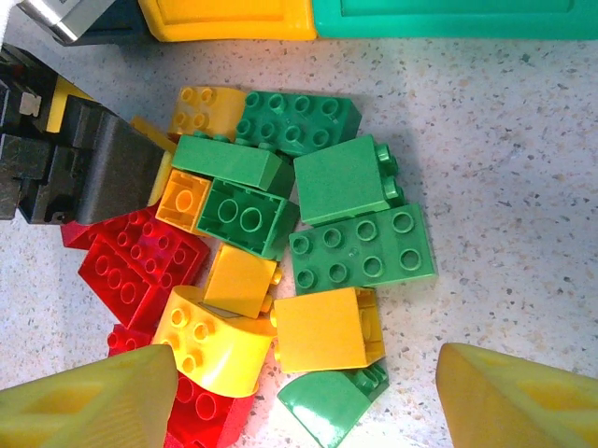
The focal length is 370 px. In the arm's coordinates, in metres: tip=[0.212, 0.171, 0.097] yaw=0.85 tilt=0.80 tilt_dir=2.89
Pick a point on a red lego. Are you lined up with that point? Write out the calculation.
Red lego: at (140, 257)
Spot straight below the gripper: (371, 345)
Gap right in the picture ~ -0.140 m
Gap up in the picture ~ 0.049 m
Picture right, in the arm's axes = (cos(yaw), sin(yaw)) = (cos(0.85), sin(0.85)) = (0.660, 0.751)
Picture up, in the arm's axes = (-sin(yaw), cos(yaw)) = (-0.751, 0.660)
Move = gap right * picture right + gap up * picture up = -0.140 * (0.660, 0.751) + 0.049 * (-0.751, 0.660) = (-0.129, -0.073) m
Target = tip + move = (0.212, 0.171) + (-0.129, -0.073) = (0.083, 0.098) m
Length of the move = sqrt((-0.129)**2 + (-0.073)**2) = 0.148 m
Lined up (within 0.02 m)? 0.148 >= 0.02, so no
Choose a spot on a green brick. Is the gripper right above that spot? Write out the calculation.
Green brick: at (300, 125)
Spot straight below the gripper: (371, 345)
Gap right in the picture ~ -0.033 m
Gap up in the picture ~ 0.108 m
Picture right, in the arm's axes = (cos(yaw), sin(yaw)) = (cos(0.85), sin(0.85)) = (0.660, 0.751)
Picture up, in the arm's axes = (-sin(yaw), cos(yaw)) = (-0.751, 0.660)
Move = gap right * picture right + gap up * picture up = -0.033 * (0.660, 0.751) + 0.108 * (-0.751, 0.660) = (-0.103, 0.046) m
Target = tip + move = (0.212, 0.171) + (-0.103, 0.046) = (0.109, 0.217) m
Length of the move = sqrt((-0.103)**2 + 0.046**2) = 0.113 m
Lined up (within 0.02 m)? 0.113 >= 0.02, so no
